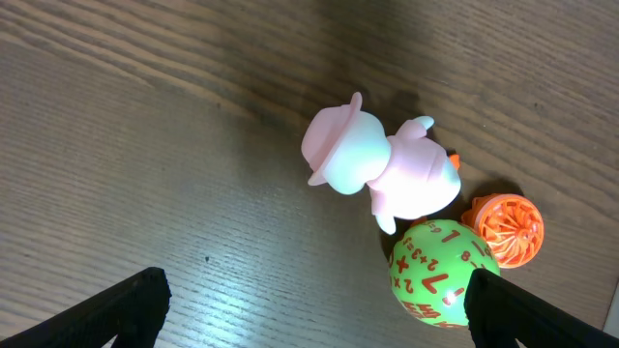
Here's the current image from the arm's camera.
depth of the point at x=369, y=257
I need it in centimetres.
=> about 23.3 cm
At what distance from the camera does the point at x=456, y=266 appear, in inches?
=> about 6.8 in
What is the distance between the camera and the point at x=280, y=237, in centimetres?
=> about 22.6 cm
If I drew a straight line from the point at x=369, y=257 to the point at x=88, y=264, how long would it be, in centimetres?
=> about 19.7 cm
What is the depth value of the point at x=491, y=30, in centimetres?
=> about 24.0 cm
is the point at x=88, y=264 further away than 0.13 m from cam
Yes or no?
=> yes
